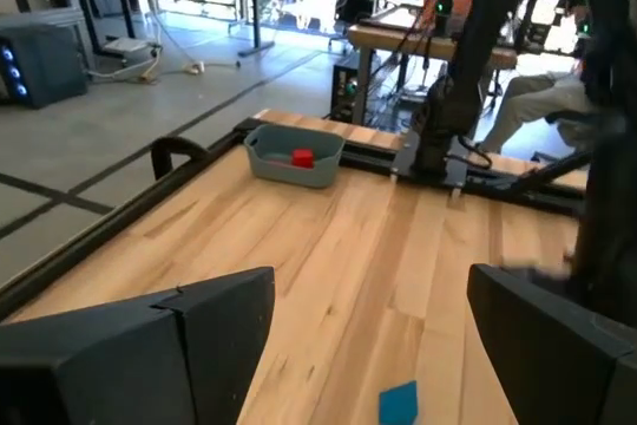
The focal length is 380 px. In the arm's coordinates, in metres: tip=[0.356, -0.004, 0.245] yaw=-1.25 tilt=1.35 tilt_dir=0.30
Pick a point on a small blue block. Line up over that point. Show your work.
Small blue block: at (398, 399)
Where the gripper would land: below the picture
Error right in the picture: about 0.072 m
Error up in the picture: about 0.117 m
Picture right, in the arm's axes = (cos(yaw), sin(yaw)) = (cos(-1.25), sin(-1.25)) = (0.315, -0.949)
Picture up, in the arm's axes = (-sin(yaw), cos(yaw)) = (0.949, 0.315)
Move = error right * picture right + error up * picture up = 0.072 * (0.315, -0.949) + 0.117 * (0.949, 0.315) = (0.134, -0.031) m
New position = tip + move = (0.356, -0.004) + (0.134, -0.031) = (0.490, -0.035) m
Distance to move = sqrt(0.134^2 + (-0.031)^2) = 0.138 m
Already lined up (within 0.02 m)? 0.138 >= 0.02, so no
